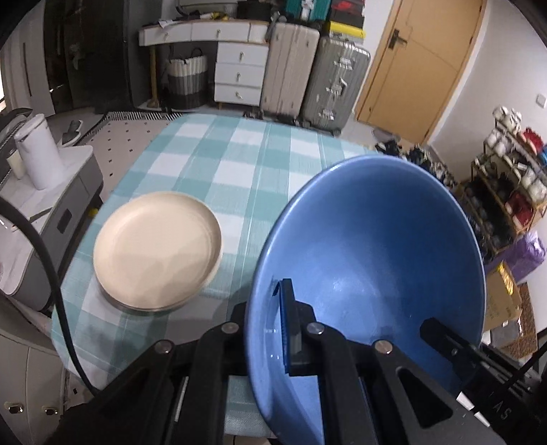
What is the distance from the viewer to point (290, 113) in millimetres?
1478

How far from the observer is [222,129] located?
53.9cm

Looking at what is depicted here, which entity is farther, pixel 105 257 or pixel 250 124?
pixel 250 124

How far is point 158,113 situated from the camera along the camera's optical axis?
1.414m

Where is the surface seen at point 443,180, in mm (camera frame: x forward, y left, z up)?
(1441, -1463, 369)

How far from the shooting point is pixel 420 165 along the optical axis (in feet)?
5.043

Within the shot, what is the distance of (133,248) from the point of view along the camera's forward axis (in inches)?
11.15

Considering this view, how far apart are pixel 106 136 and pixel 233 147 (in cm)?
139.2

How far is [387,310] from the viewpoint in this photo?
157 mm

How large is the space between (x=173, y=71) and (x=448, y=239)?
1782 millimetres

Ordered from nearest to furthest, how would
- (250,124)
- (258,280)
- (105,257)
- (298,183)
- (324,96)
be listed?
(258,280), (105,257), (298,183), (250,124), (324,96)

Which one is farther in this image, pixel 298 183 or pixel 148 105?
pixel 148 105

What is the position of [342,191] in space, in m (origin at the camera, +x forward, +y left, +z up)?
(0.133, -0.043, 0.020)

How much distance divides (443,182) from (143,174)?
79.86 inches

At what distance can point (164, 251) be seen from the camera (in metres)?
0.295

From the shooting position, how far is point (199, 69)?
1.273 metres

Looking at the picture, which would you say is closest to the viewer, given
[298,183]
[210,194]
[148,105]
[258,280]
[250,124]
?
[258,280]

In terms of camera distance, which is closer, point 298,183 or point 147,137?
point 298,183

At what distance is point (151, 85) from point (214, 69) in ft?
1.923

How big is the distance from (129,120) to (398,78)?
2.357 m

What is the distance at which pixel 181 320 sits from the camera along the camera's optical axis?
25.1cm

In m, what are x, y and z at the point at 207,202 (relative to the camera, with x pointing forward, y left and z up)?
(0.380, 0.119, 0.037)

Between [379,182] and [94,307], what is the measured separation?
0.381m
